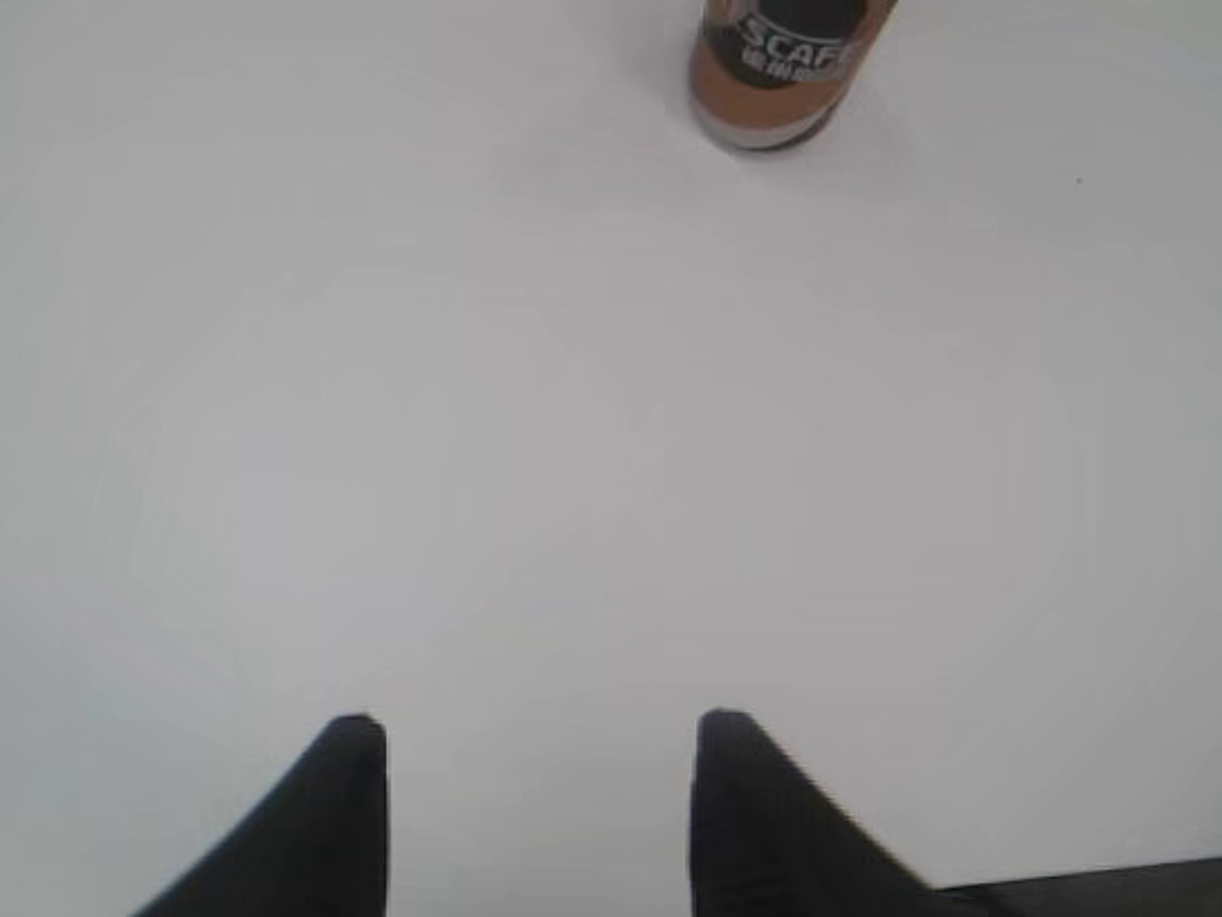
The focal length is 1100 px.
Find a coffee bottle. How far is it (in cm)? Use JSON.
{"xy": [773, 61], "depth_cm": 36.0}
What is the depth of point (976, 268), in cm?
40.8
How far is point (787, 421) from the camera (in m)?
0.389
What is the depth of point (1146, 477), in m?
0.393
